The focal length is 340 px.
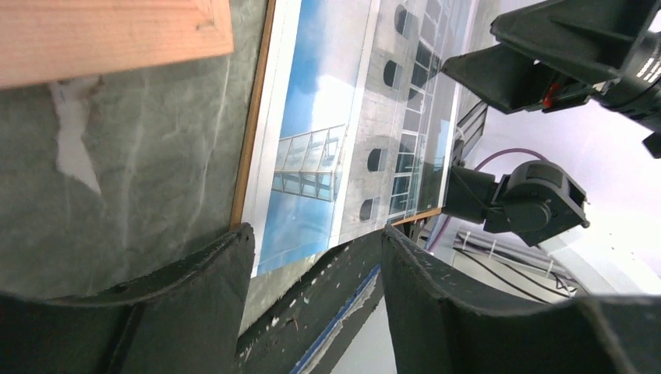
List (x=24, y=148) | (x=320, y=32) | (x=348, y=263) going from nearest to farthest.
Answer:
(x=24, y=148) < (x=320, y=32) < (x=348, y=263)

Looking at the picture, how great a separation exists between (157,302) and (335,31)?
0.148 metres

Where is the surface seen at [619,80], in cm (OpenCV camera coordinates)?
(21.4, -8.0, 24.6)

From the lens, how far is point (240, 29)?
0.124m

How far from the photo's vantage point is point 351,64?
0.186 m

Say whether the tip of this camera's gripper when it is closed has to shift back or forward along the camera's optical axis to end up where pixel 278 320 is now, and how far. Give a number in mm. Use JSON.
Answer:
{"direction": "forward", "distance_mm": 51}

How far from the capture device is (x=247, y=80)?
13.3cm

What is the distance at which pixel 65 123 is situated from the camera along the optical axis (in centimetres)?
8.6

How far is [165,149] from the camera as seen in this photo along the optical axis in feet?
0.367

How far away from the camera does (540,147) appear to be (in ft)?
1.962

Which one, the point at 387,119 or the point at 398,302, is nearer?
the point at 398,302

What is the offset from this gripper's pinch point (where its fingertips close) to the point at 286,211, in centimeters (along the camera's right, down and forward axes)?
(-1.6, -0.6, 2.3)

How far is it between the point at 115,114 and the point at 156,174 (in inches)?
0.91

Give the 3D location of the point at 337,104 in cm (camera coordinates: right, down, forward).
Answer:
(0.4, -4.7, 18.4)

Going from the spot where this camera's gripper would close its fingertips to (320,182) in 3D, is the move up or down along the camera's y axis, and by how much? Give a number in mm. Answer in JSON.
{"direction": "up", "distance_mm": 21}

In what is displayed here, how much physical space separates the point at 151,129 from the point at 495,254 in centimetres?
73.3

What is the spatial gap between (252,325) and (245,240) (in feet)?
0.247

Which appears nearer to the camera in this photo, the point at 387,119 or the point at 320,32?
the point at 320,32

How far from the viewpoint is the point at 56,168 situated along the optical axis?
0.087 m

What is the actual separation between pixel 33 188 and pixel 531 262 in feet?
2.509

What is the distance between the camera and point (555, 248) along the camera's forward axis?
350 mm

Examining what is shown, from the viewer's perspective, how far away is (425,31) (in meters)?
0.259

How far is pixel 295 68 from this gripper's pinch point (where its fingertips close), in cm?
7.2

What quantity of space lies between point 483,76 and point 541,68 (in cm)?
4.7

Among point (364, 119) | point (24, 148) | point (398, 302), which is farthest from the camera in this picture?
point (364, 119)

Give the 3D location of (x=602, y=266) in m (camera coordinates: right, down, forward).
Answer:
(0.276, 0.079, 0.336)

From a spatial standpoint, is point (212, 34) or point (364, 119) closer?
point (212, 34)
